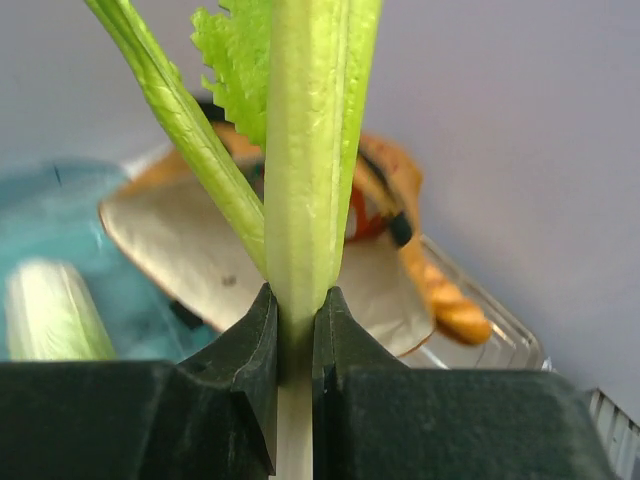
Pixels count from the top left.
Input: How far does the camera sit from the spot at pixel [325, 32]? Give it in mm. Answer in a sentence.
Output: The spot at pixel [325, 32] is at a depth of 88 mm.
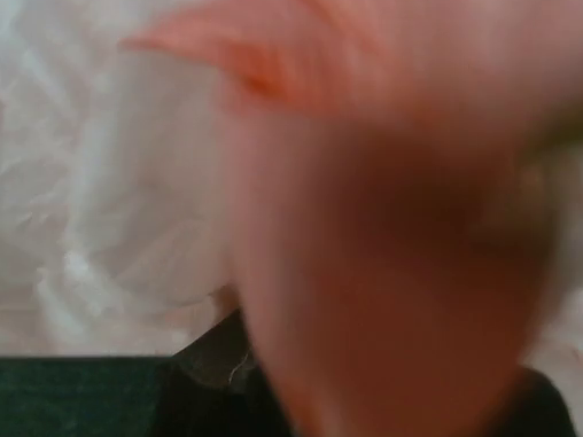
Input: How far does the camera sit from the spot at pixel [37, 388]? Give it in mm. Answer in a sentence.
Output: The spot at pixel [37, 388] is at a depth of 33 mm.
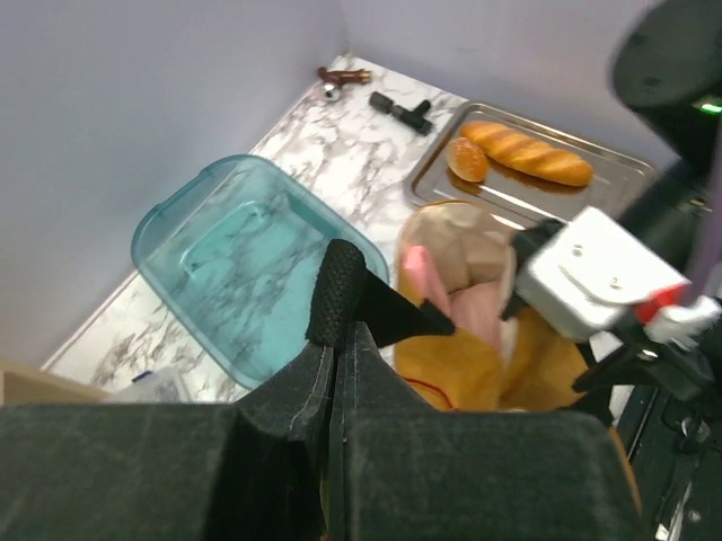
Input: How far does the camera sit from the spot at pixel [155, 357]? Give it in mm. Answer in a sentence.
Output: The spot at pixel [155, 357] is at a depth of 650 mm.
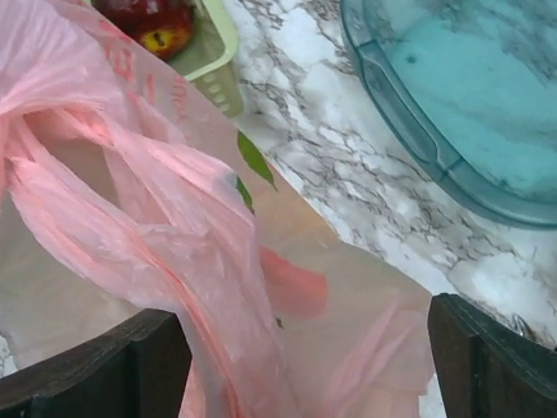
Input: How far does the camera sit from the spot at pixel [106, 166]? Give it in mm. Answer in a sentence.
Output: The spot at pixel [106, 166] is at a depth of 178 mm.
